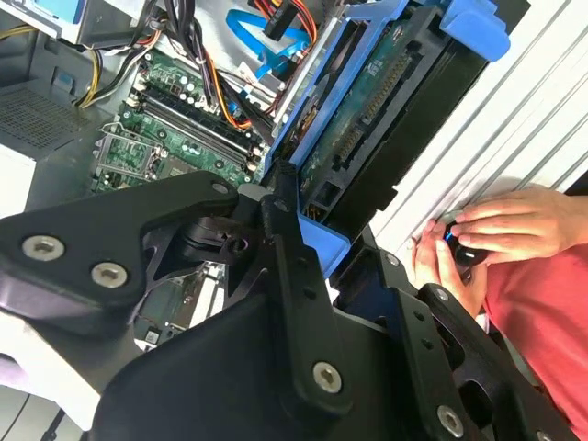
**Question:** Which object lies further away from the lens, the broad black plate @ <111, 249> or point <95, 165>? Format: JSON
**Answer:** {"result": "point <95, 165>"}

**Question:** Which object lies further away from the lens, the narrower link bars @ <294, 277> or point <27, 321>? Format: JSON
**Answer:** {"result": "narrower link bars @ <294, 277>"}

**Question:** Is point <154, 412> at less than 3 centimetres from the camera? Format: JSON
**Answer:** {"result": false}

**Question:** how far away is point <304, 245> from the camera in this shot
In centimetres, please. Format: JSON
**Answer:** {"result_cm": 9.7}

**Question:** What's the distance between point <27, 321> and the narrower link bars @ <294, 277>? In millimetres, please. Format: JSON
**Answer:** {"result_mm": 51}

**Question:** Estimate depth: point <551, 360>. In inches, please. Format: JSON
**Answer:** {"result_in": 24.2}

